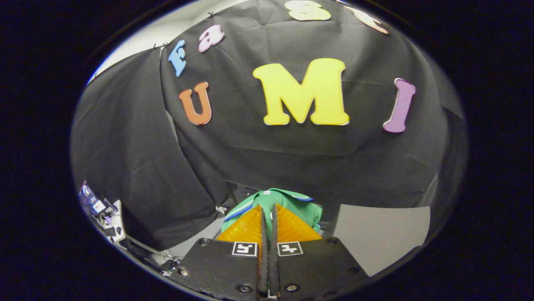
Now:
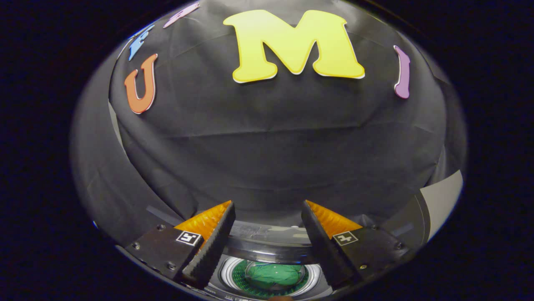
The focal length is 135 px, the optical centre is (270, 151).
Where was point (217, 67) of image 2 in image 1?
[254, 109]
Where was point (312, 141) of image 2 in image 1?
[312, 161]
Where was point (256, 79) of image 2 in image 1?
[277, 123]
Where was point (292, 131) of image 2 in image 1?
[299, 154]
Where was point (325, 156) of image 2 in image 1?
[321, 172]
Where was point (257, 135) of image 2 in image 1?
[278, 154]
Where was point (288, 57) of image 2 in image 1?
[295, 112]
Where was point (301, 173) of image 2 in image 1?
[305, 180]
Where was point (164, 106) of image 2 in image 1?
[217, 126]
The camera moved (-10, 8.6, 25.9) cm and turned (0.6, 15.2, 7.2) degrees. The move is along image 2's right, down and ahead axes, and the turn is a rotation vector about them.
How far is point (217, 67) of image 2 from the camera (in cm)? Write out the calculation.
Same point in image 1: (254, 109)
Lens distortion: too large to triangulate
Estimated depth ≈ 28.5 cm
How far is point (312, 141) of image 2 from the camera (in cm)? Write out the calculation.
Same point in image 1: (312, 161)
Lens distortion: small
Without the rotation = (312, 161) rotated by (-0.6, -15.2, -7.2) degrees = (276, 159)
Shift in x = 276 - 312 = -36 px
Pixels from centre = 276 - 270 = 6 px
Depth = (focal length · move right - pixels from centre · move ahead) / shift = (135 · (-10) - 6 · 25.9) / (-36) = (-1350 - 155.4) / (-36) = -1505.4 / (-36) = 41.8 cm
